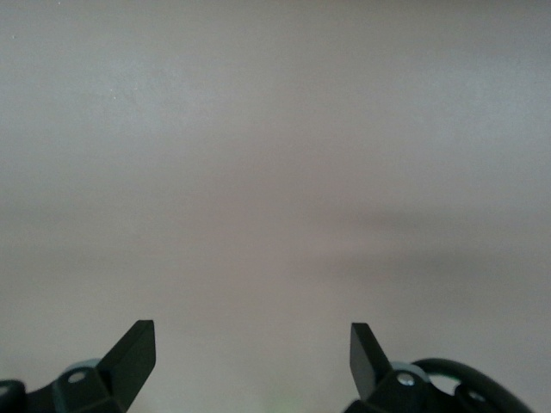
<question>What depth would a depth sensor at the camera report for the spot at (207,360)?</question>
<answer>That's 628 mm.</answer>
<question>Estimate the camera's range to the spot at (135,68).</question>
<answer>532 mm or so.</answer>
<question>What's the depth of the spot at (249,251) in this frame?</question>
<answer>Close to 585 mm.</answer>
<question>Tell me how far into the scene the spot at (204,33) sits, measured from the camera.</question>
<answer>520 mm from the camera.</answer>
